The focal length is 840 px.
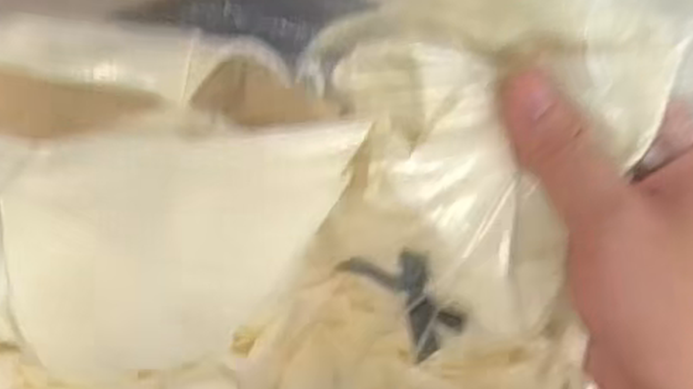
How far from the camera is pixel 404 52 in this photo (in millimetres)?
278

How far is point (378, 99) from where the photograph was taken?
0.905ft

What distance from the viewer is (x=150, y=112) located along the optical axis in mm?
249

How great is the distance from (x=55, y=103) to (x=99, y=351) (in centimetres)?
7.8

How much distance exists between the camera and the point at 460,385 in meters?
0.307

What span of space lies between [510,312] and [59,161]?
156 millimetres

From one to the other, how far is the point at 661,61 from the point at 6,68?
0.663 ft

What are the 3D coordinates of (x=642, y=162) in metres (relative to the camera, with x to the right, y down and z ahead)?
(0.095, -0.009, 0.282)

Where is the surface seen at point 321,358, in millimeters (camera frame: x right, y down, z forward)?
(-10, 64, 321)

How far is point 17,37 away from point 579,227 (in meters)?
0.180

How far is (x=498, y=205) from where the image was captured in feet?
0.934

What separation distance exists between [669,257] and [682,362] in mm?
34

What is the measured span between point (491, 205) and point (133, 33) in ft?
0.415

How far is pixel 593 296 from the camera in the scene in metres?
0.274

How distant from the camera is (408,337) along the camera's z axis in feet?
0.998

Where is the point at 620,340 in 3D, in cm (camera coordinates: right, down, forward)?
(8.7, 4.7, 27.3)

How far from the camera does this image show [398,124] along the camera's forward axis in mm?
277

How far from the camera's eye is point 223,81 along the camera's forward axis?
10.07 inches
